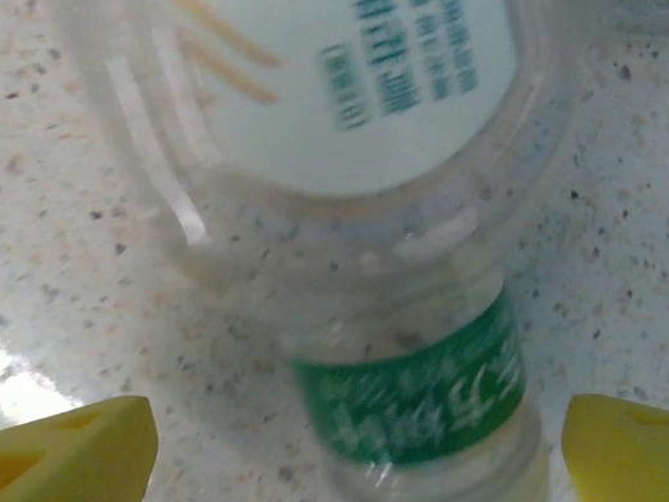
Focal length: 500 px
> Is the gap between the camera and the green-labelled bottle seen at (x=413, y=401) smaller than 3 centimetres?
no
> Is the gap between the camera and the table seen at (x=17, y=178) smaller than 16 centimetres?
yes
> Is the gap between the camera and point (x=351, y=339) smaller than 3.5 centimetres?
no
